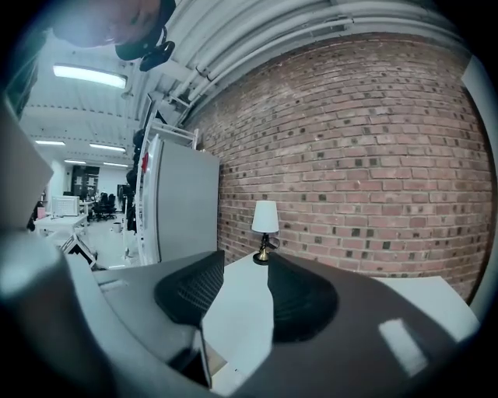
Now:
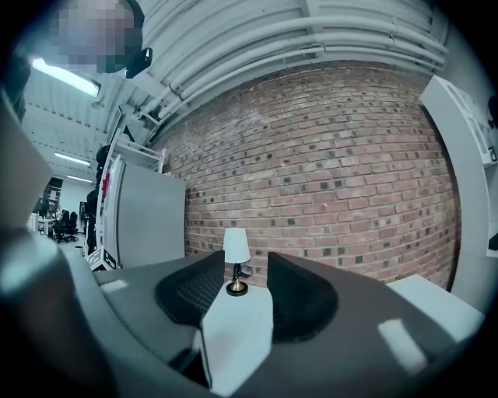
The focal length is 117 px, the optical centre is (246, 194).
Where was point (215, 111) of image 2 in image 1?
[244, 89]
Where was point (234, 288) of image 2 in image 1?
[261, 257]
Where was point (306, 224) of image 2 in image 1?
[338, 201]
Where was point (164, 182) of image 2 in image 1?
[199, 158]
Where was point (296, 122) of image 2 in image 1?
[329, 96]
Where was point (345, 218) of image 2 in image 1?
[378, 198]
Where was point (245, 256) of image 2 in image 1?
[274, 228]
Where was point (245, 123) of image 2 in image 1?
[276, 99]
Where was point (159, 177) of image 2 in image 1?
[195, 154]
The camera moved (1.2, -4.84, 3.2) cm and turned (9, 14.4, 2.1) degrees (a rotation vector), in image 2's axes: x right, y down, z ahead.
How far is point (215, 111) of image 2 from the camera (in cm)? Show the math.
In image 1: (244, 89)
Lens distortion: too large to triangulate
Depth by eye ~ 102.5 cm
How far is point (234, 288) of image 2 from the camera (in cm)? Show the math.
In image 1: (261, 257)
Lens distortion: too large to triangulate
Depth by eye ~ 55.9 cm
